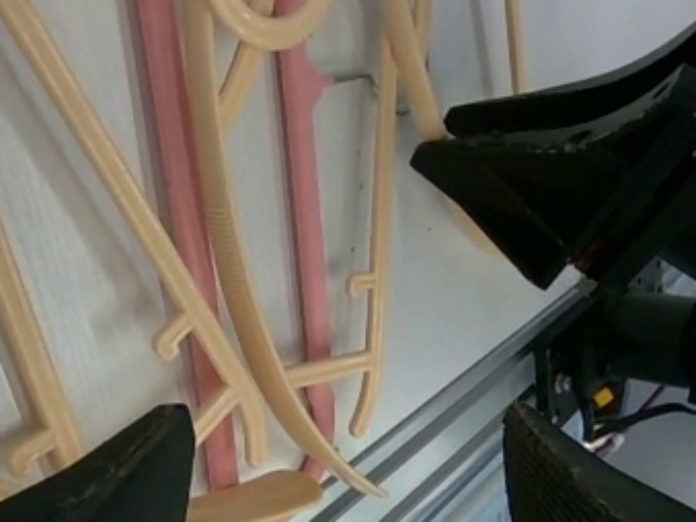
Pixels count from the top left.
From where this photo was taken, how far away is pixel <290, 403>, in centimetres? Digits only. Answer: 29.2
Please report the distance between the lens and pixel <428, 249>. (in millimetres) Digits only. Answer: 393
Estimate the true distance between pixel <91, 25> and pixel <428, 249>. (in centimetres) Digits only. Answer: 20.3
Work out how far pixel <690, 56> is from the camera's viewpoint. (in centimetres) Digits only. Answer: 31.2
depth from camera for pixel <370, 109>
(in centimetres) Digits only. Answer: 34.4
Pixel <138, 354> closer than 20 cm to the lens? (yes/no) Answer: No.
